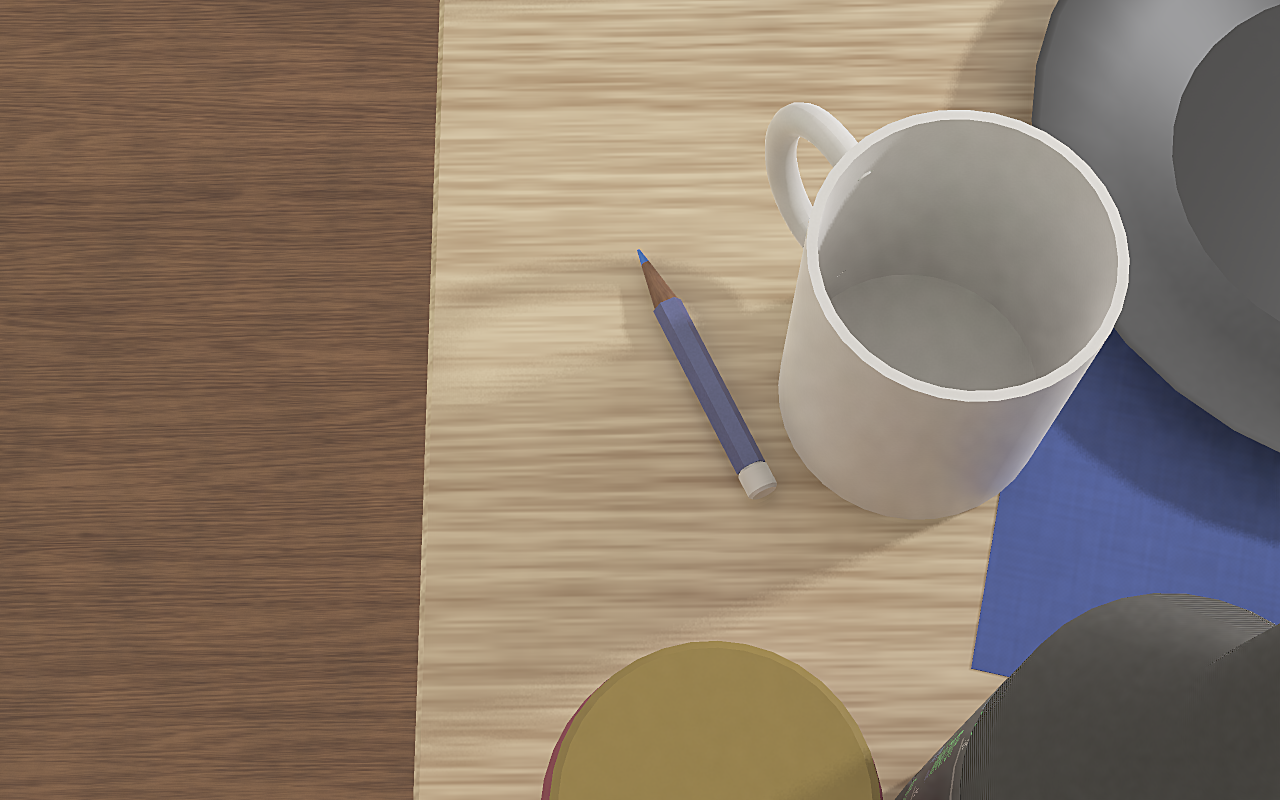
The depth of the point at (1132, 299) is 55.8 cm.
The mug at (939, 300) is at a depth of 57.4 cm.
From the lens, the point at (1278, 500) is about 55.4 cm away.
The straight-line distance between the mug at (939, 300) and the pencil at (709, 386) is 8.3 cm.
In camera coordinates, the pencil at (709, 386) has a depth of 55.8 cm.
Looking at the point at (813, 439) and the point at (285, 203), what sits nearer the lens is the point at (813, 439).
